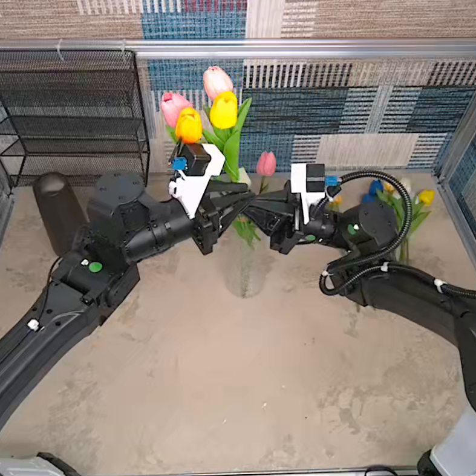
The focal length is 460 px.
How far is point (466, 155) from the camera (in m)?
1.20
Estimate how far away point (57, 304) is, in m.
0.50
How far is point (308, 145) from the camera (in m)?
1.23
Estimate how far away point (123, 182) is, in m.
0.53
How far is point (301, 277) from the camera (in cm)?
104.1
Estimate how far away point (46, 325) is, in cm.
48.2
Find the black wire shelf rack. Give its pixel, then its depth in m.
(77, 115), 1.130 m
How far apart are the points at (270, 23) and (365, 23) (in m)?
0.20
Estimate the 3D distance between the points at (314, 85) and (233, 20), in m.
0.26
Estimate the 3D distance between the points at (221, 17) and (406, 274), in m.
0.64
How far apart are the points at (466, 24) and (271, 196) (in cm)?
65.0
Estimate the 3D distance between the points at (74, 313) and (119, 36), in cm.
67.9
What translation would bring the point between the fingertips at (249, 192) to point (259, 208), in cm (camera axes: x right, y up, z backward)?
1.8, -2.3, -3.5
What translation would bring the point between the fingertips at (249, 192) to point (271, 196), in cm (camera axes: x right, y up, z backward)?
3.7, -0.4, -3.8
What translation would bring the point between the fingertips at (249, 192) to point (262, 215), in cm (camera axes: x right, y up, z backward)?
2.7, -3.3, -7.3
